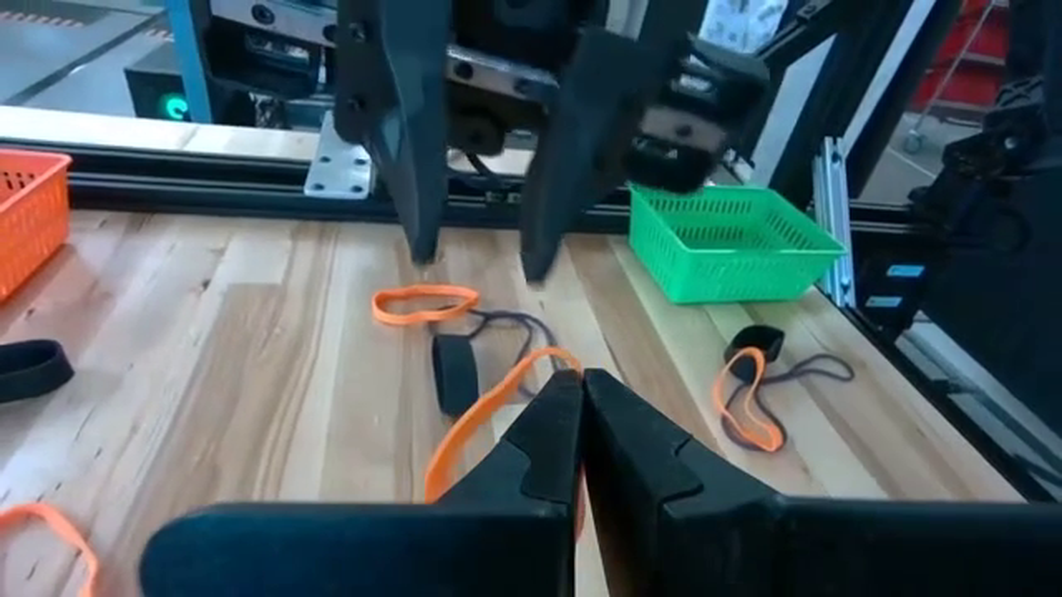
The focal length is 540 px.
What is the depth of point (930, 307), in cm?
207.8
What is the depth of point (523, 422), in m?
0.080
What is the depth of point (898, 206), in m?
0.637
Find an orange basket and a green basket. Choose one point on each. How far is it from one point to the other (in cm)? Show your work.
Orange basket: pixel (35, 204), depth: about 32.4 cm
Green basket: pixel (702, 256), depth: about 39.1 cm
Gap across the image: about 42.7 cm
Depth gap = 39.1 - 32.4 = 6.7 cm
Total distance = sqrt(gap across the image^2 + depth gap^2) = sqrt(42.7^2 + 6.7^2) = 43.2 cm
